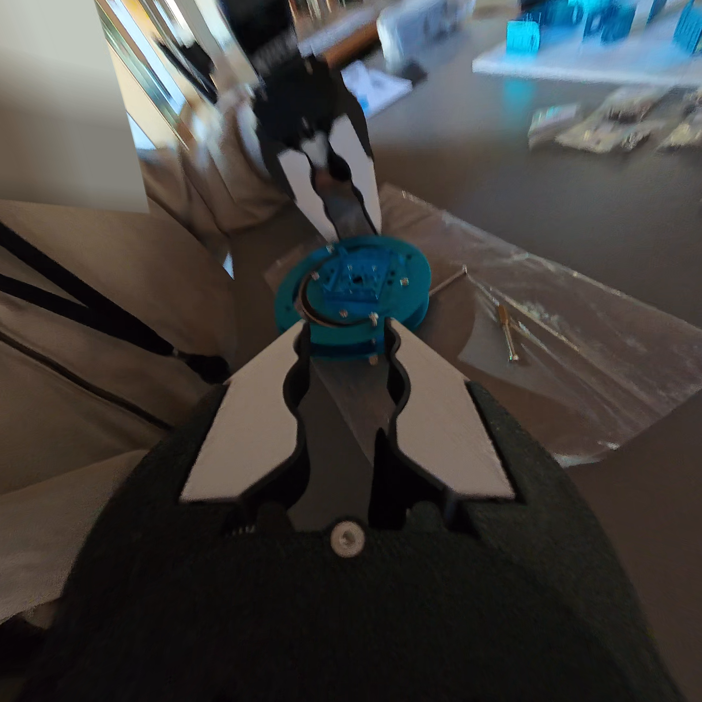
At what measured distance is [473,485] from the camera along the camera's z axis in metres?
0.064

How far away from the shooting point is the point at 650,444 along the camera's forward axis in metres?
0.130

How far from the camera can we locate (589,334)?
166mm

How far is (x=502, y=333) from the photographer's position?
186mm

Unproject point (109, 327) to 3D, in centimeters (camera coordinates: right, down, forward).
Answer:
(-21.6, -2.1, 26.3)

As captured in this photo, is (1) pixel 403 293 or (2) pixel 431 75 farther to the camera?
(2) pixel 431 75

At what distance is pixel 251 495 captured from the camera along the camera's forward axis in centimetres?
6.3

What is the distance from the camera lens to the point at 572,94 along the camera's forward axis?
0.303 m

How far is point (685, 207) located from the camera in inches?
7.33

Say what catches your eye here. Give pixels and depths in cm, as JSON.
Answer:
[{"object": "white tray", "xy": [569, 64], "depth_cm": 32.9}, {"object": "plate", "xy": [292, 304], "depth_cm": 22.8}]

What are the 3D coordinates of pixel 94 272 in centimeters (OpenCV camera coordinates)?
(-24.0, -7.4, 27.5)

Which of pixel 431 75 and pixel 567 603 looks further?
pixel 431 75

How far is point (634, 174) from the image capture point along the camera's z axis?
0.216 metres

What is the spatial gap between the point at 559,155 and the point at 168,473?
35.7 cm

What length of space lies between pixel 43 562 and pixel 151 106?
17.450 ft

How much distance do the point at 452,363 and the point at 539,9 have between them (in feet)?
1.739

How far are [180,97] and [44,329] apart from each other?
244.91 inches

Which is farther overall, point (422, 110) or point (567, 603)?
point (422, 110)
